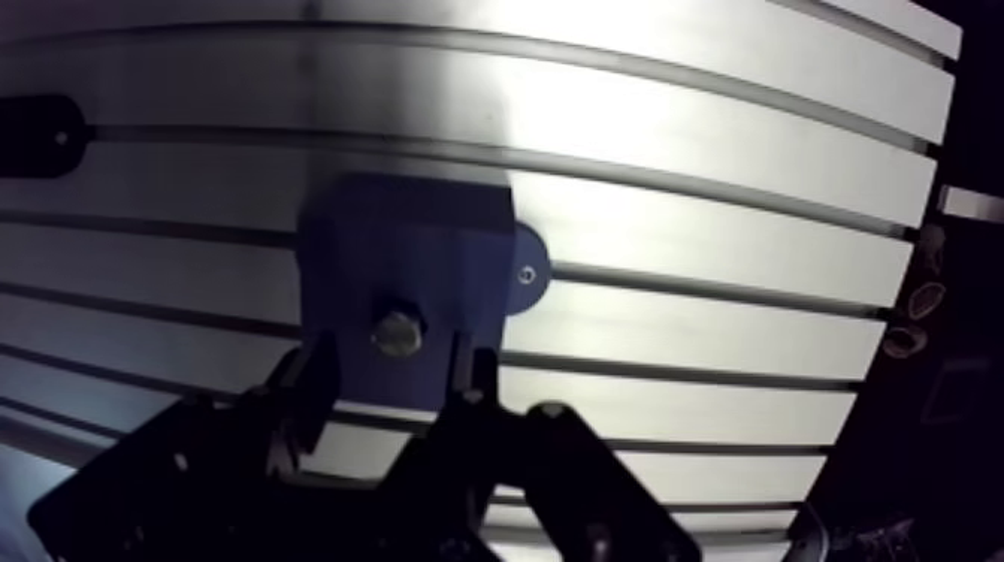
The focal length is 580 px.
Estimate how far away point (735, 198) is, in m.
0.26
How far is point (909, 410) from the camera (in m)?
1.52
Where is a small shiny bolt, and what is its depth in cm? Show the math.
Pixel: (395, 338)
Opposite edges: (382, 318), (415, 352)
Size in pixels = sqrt((415 - 382)^2 + (352 - 318)^2) = 47 px
True size: about 1.7 cm
Depth = focal length * true size / size in pixels = 580 * 1.7 / 47 = 21.0 cm
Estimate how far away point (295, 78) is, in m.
0.23
